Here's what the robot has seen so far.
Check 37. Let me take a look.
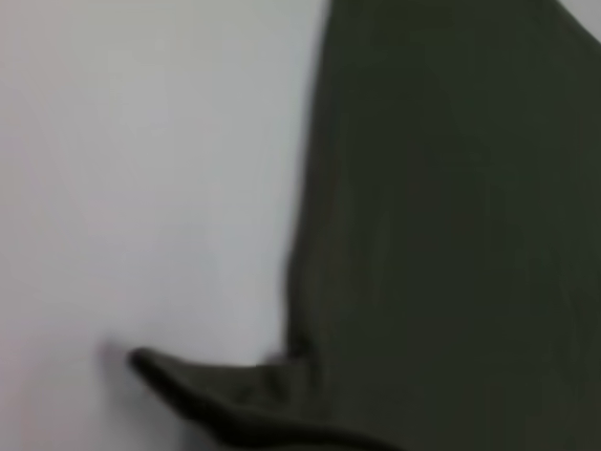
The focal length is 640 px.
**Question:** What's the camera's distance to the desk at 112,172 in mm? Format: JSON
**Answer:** {"estimate_mm": 266}

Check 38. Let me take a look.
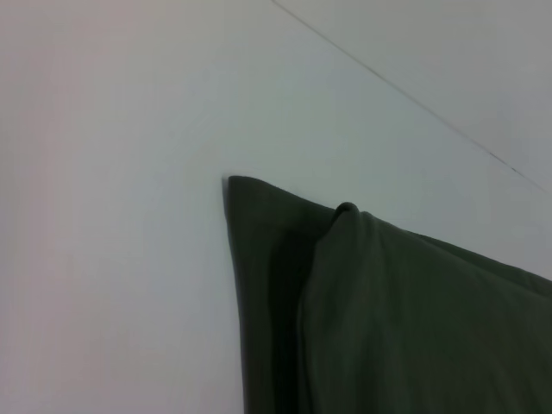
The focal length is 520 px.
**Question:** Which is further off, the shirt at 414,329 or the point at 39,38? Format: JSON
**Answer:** {"estimate": "shirt at 414,329"}

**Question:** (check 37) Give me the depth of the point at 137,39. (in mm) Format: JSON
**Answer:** {"estimate_mm": 294}

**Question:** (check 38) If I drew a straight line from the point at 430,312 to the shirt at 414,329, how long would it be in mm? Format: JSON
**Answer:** {"estimate_mm": 19}

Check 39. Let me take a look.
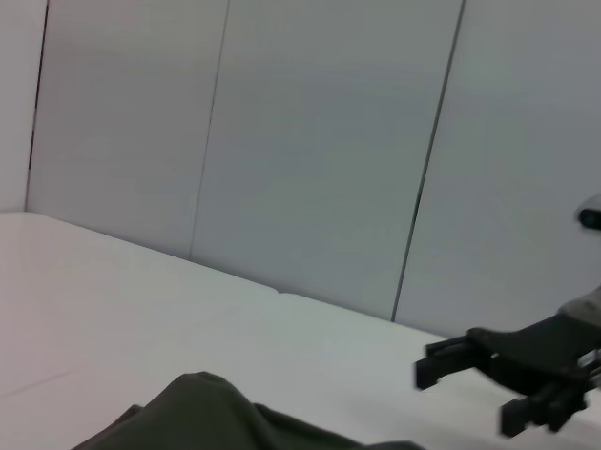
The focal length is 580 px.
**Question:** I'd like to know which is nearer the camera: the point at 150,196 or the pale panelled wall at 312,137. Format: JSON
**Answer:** {"estimate": "pale panelled wall at 312,137"}

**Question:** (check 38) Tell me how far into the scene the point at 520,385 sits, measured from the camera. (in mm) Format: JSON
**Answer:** {"estimate_mm": 296}

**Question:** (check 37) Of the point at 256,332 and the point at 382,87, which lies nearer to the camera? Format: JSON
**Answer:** {"estimate": "point at 256,332"}

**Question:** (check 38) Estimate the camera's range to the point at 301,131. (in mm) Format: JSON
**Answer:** {"estimate_mm": 283}

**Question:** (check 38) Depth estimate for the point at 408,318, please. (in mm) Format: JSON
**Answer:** {"estimate_mm": 260}

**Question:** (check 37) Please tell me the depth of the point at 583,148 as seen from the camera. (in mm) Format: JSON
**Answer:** {"estimate_mm": 571}

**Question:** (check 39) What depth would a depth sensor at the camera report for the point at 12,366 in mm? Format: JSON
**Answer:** {"estimate_mm": 520}

